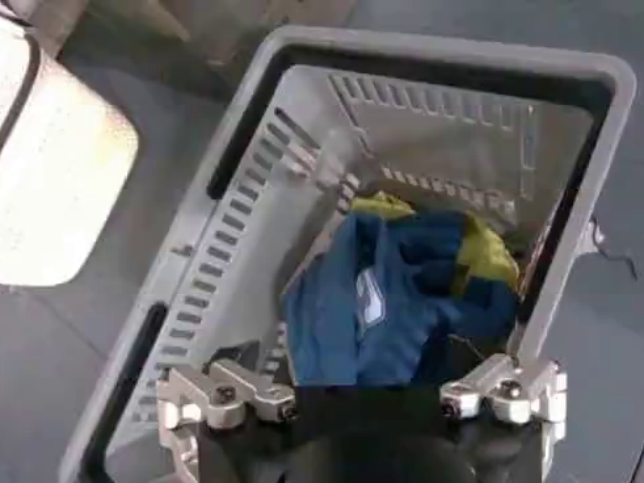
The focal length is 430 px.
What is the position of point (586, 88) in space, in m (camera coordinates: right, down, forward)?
(0.139, -0.080, 0.220)

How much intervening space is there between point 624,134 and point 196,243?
0.38 metres

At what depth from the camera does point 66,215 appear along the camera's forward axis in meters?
0.63

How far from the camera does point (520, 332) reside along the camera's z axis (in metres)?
0.21

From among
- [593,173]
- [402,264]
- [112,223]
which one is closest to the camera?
[593,173]

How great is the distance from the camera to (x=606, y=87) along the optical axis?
21.2cm

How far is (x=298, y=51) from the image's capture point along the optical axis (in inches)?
13.17

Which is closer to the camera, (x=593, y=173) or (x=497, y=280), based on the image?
(x=593, y=173)

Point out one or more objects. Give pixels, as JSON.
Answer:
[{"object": "grey slatted plastic basket", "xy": [442, 80]}]

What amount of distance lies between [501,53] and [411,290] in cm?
16.0

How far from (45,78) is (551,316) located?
63.6 centimetres

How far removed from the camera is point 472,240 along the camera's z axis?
36.5cm

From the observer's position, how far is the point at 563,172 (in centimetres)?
28.7

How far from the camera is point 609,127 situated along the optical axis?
0.679 ft

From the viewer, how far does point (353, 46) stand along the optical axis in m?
0.30

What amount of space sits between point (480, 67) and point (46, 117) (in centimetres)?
55.4

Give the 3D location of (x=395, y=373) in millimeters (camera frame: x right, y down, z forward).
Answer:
(48, 86, 278)

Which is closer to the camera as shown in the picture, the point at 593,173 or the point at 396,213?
the point at 593,173
